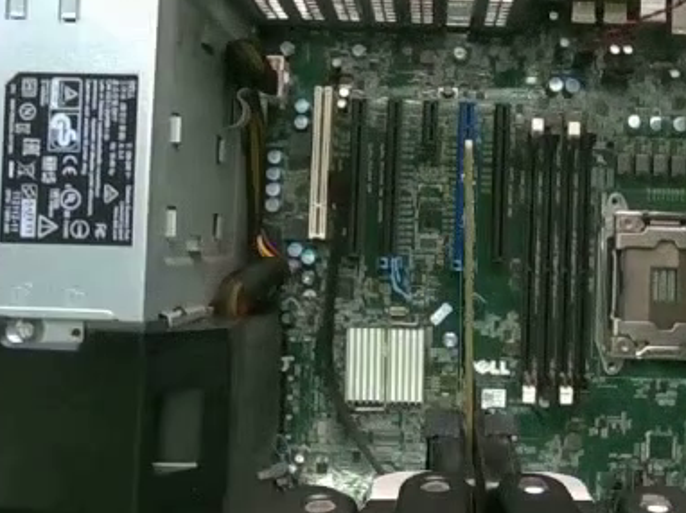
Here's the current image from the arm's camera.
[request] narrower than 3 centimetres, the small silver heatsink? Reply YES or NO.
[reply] NO
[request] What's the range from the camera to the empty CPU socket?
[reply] 40.3 centimetres
